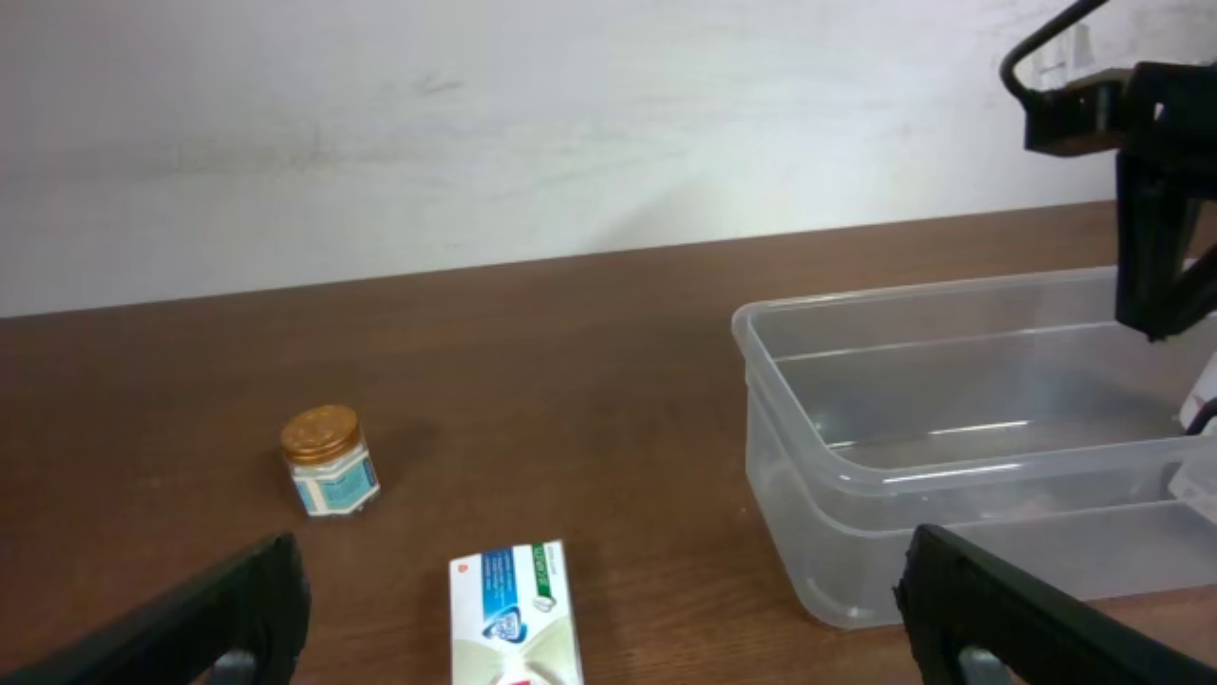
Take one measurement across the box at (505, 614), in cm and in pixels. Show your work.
Real span ≈ 4.9 cm
Opposite edges: (450, 617), (570, 612)
Span in the image = √((570 - 450)² + (617 - 612)²) = 120 px
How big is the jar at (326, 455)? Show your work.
Real span ≈ 5.9 cm
Opposite edges: (312, 410), (345, 514)
Span in the image = √((345 - 312)² + (514 - 410)²) = 109 px
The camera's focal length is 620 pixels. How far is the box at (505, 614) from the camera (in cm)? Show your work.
Depth = focal length × real span / span in the image = 620 × 4.9 / 120 = 25.3 cm
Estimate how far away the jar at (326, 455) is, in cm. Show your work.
Depth = focal length × real span / span in the image = 620 × 5.9 / 109 = 33.6 cm
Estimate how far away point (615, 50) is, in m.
0.553
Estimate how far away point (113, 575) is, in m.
0.310
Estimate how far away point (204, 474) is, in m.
0.374
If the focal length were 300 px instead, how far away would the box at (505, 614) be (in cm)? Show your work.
Depth = focal length × real span / span in the image = 300 × 4.9 / 120 = 12.2 cm
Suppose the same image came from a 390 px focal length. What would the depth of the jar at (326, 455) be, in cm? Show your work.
Depth = focal length × real span / span in the image = 390 × 5.9 / 109 = 21.1 cm
